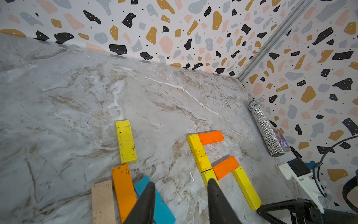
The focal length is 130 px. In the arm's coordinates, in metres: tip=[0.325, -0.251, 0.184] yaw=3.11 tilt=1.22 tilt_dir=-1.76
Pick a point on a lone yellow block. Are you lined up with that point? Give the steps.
Lone yellow block: at (126, 141)
Going straight down, the gripper lands at: (138, 213)
Gap right in the image ≈ -0.050 m
Gap up in the image ≈ 0.111 m
Image right, in the arm's axes = (cos(yaw), sin(yaw)) = (cos(3.11), sin(3.11)) = (-1.000, 0.032)
Image up, in the arm's axes = (-sin(yaw), cos(yaw)) = (-0.032, -1.000)
Move = gap right × image right + gap up × image up = -0.050 × (-1.000, 0.032) + 0.111 × (-0.032, -1.000) = (0.046, -0.113) m
New position = tip + move = (0.325, -0.251) + (0.046, -0.113) = (0.371, -0.364) m
Length of the move = √(0.046² + (-0.113)²) = 0.122 m
Lined up (within 0.02 m)? 0.122 ≥ 0.02, so no
